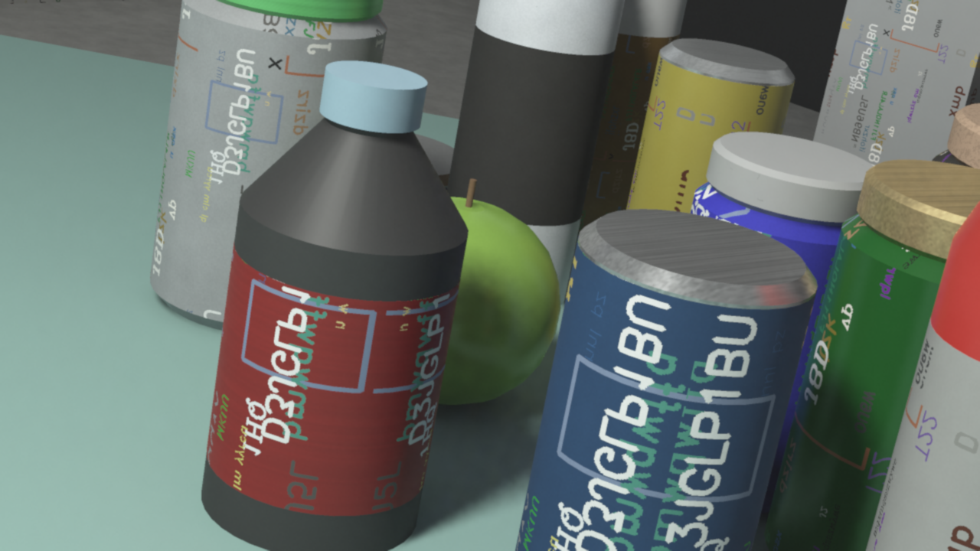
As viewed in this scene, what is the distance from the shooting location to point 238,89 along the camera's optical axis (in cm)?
63.9

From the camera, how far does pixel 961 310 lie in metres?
0.45

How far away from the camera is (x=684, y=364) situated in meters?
0.45

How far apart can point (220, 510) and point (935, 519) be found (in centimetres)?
21.2

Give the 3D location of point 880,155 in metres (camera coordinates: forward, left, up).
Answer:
(0.674, -0.151, 0.046)

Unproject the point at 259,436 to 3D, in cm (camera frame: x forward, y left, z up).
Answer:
(51.5, 6.8, -4.8)

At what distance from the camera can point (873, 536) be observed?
48.6 cm

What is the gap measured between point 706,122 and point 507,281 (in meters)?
0.10

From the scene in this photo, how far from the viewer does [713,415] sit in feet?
1.50

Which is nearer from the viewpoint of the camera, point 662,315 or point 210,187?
point 662,315

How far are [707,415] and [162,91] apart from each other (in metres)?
0.60

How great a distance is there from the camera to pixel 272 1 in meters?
0.63

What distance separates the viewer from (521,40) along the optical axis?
28.07 inches

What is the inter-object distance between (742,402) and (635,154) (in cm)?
35.6

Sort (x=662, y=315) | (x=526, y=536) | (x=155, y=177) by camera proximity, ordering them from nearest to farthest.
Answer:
(x=662, y=315), (x=526, y=536), (x=155, y=177)

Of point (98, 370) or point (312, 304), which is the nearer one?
point (312, 304)

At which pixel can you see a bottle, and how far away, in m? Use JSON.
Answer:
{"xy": [336, 327], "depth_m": 0.498}

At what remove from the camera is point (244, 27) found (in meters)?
0.63
